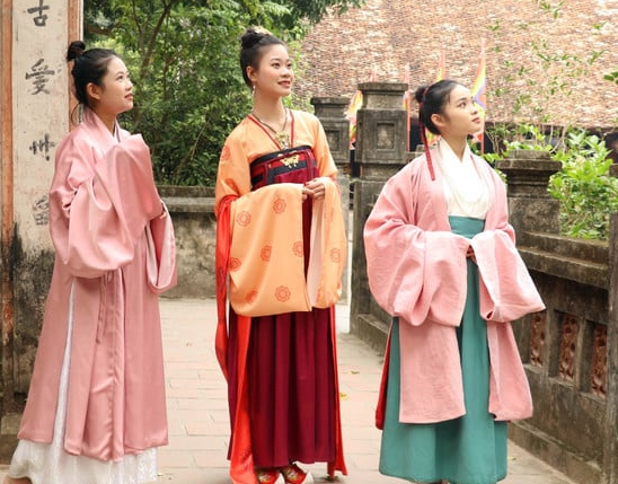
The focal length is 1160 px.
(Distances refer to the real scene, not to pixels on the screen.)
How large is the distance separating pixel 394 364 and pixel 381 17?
26.6 meters

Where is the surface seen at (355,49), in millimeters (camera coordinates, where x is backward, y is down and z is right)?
(-29557, -4893, 1187)

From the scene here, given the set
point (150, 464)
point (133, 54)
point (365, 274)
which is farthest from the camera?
point (133, 54)

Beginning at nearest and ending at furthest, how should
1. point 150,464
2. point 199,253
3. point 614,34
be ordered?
point 150,464 < point 199,253 < point 614,34

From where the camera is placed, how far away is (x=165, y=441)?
15.9ft

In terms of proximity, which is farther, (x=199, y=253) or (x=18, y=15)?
(x=199, y=253)

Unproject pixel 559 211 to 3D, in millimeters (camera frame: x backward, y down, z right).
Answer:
(-6879, -179, 1479)

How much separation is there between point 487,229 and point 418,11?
26910 mm

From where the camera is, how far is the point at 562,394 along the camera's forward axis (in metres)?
5.75

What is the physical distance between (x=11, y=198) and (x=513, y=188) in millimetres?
2816

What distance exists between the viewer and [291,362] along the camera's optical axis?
17.4ft

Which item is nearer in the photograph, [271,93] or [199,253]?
[271,93]

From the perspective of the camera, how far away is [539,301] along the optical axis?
16.6 ft

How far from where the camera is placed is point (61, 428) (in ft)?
15.1

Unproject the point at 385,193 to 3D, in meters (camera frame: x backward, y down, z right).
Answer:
(-5.19, -0.22, 0.34)

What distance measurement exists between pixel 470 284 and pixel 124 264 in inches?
59.8

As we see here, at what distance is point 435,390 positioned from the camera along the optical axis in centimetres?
495

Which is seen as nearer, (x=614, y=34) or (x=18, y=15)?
(x=18, y=15)

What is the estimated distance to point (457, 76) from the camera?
95.1 ft

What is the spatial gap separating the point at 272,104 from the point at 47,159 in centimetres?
111

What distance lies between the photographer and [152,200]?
4739mm

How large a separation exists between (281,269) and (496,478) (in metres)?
1.31

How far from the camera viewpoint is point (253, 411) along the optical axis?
5292 mm
